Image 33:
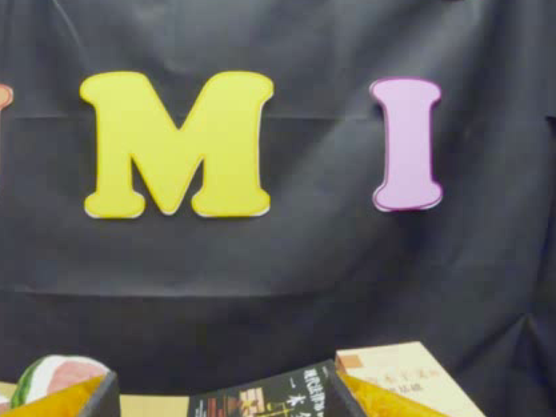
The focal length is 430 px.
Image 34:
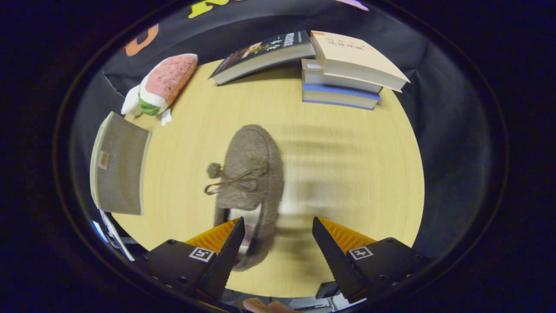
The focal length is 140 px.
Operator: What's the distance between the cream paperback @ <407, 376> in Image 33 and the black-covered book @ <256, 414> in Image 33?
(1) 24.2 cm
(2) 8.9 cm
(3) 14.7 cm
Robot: 1
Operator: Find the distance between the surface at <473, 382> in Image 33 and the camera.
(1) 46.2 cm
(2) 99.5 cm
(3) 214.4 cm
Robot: 2
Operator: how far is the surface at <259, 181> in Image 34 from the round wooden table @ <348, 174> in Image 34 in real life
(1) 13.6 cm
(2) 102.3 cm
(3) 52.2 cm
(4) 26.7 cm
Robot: 1
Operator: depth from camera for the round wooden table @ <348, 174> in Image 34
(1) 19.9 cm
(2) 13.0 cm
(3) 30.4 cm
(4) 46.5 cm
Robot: 1
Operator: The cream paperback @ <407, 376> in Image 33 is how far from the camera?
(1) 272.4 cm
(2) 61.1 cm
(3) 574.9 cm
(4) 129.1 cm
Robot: 2
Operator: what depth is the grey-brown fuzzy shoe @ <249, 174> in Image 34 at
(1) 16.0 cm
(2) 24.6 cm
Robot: 1
